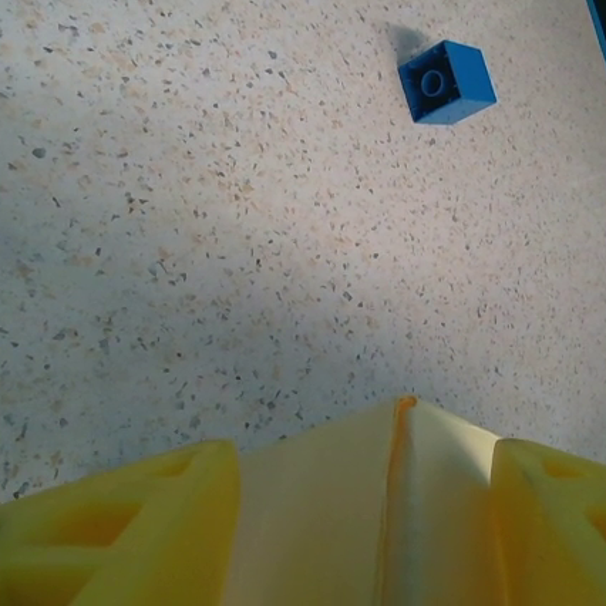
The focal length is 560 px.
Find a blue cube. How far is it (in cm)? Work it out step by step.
Location: (447, 83)
Edges: (406, 96), (486, 69)
Size in pixels = √((486 − 406)² + (96 − 69)²) = 84 px
Actual size ≈ 4.6 cm
Depth = focal length × actual size ÷ size in pixels = 560 × 4.6 ÷ 84 = 30.7 cm
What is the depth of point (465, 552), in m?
0.083
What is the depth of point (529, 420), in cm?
30.9
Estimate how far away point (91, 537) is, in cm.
7.2
